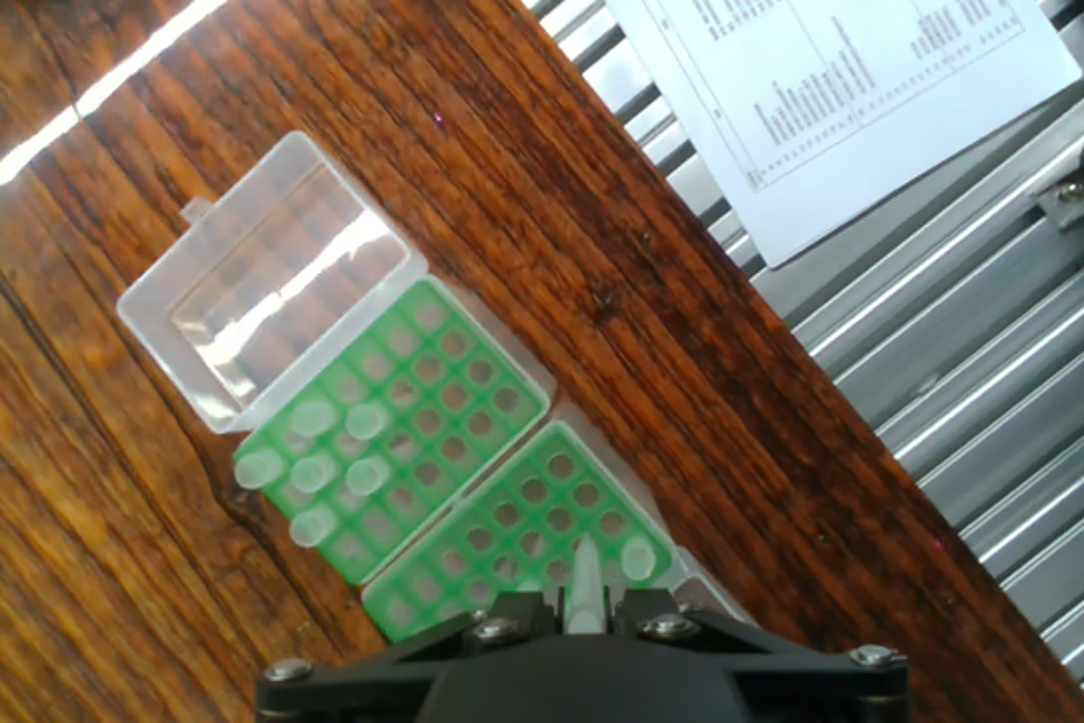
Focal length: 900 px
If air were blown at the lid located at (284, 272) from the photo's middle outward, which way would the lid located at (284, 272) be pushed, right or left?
Left
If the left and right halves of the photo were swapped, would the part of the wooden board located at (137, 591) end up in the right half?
Yes
